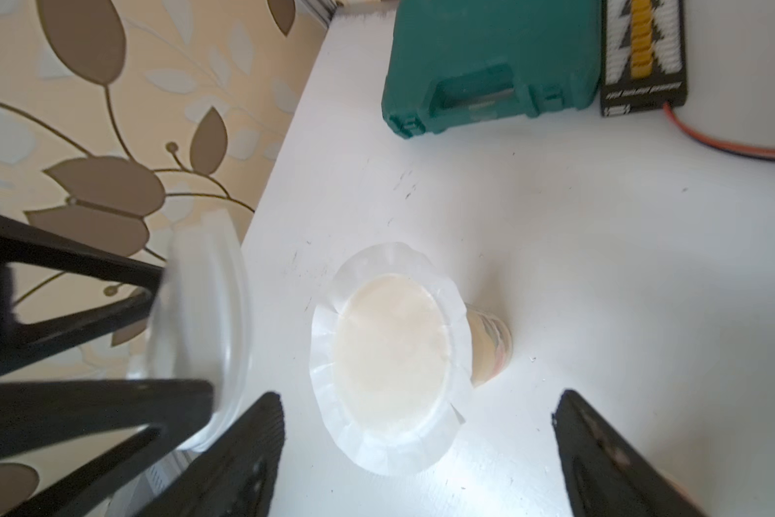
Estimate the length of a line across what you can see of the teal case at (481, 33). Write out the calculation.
Real size ≈ 23.6 cm
Edges: (392, 49), (599, 14)
Apparent size = √((599 - 392)² + (49 - 14)²) = 210 px
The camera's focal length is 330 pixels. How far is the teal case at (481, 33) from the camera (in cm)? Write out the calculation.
Depth = focal length · real size / apparent size = 330 · 23.6 / 210 = 37.1 cm
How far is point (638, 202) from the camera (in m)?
0.296
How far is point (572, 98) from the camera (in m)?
0.333
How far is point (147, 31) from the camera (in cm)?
48.4
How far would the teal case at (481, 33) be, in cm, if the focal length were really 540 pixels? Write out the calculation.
Depth = focal length · real size / apparent size = 540 · 23.6 / 210 = 60.7 cm
